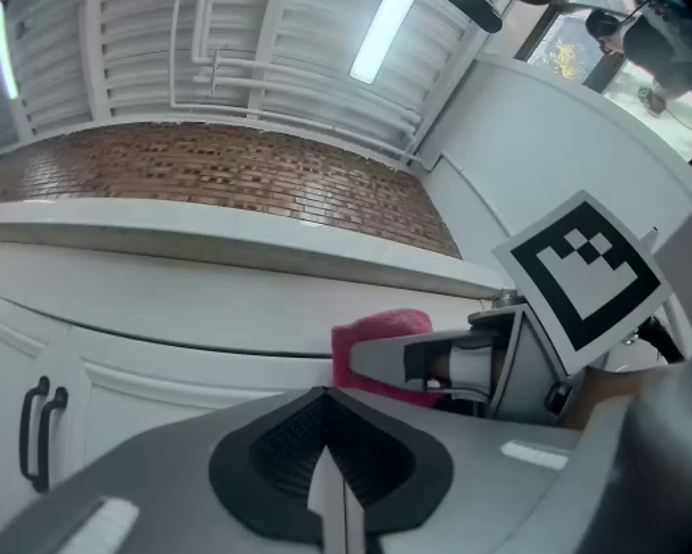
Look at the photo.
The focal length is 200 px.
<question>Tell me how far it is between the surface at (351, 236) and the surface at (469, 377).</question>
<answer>approximately 18.9 centimetres</answer>
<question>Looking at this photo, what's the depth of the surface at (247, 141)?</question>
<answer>approximately 122.1 centimetres</answer>
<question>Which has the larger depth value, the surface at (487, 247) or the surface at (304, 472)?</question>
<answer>the surface at (487, 247)</answer>
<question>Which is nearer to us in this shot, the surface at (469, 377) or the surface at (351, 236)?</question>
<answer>the surface at (469, 377)</answer>
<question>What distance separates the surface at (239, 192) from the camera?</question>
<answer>approximately 90.9 centimetres</answer>
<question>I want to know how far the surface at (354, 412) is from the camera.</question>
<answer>approximately 7.6 centimetres</answer>
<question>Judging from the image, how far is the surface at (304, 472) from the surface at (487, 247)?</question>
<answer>approximately 160.3 centimetres</answer>
